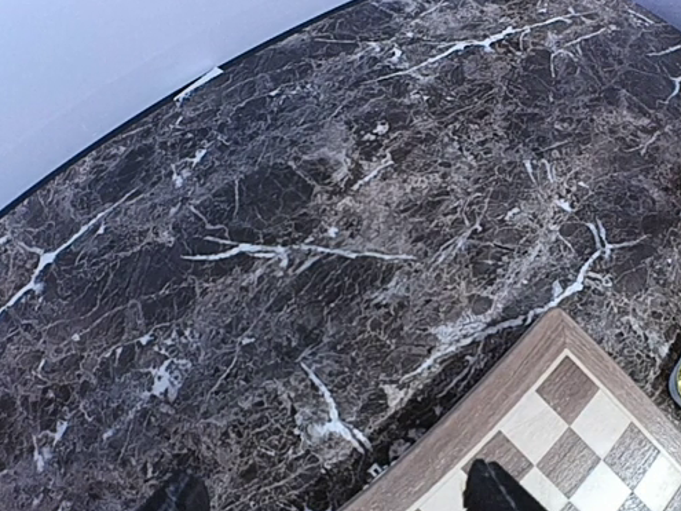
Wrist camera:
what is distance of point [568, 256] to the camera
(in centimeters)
32.2 cm

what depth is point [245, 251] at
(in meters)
0.341 m

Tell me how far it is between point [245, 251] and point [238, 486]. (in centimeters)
16.5 cm

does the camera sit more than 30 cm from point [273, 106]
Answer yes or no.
Yes

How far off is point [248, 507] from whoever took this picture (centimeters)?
25.5 cm

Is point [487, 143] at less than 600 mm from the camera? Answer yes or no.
Yes

